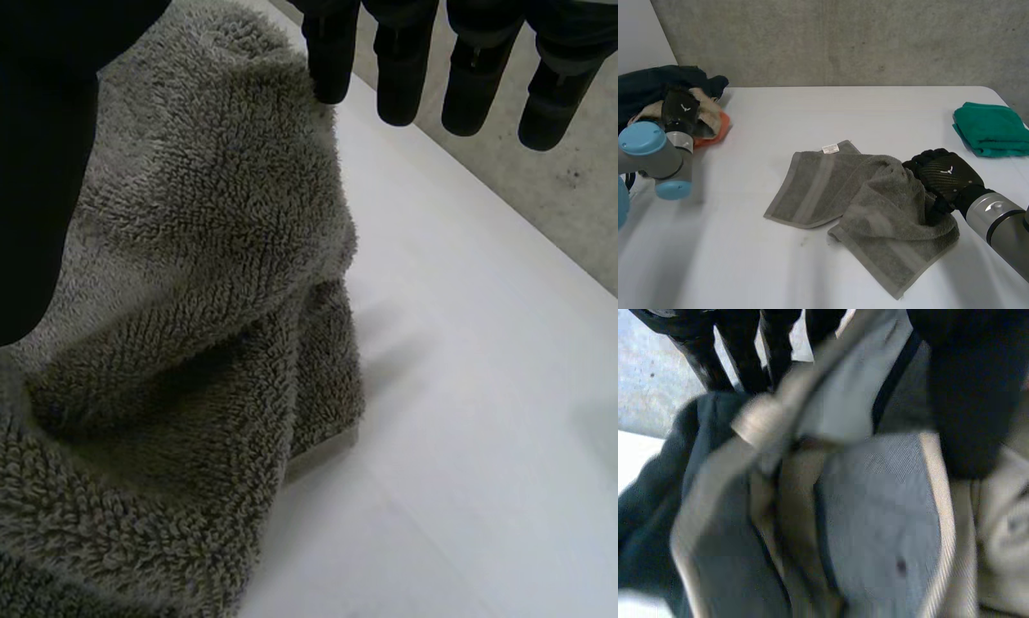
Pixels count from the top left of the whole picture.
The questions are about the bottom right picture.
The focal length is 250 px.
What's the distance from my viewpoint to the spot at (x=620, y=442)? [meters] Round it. About 0.51 metres.
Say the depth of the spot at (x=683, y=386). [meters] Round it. Roughly 0.48 metres from the viewpoint.
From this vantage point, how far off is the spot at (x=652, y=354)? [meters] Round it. I'd say 0.46 metres.
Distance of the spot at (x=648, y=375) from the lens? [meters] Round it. Estimated at 0.47 metres.
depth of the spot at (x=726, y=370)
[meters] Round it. Roughly 0.47 metres from the viewpoint.
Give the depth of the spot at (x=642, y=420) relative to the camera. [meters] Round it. It's roughly 0.50 metres from the lens.
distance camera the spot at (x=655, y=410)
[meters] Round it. 0.50 metres or so.
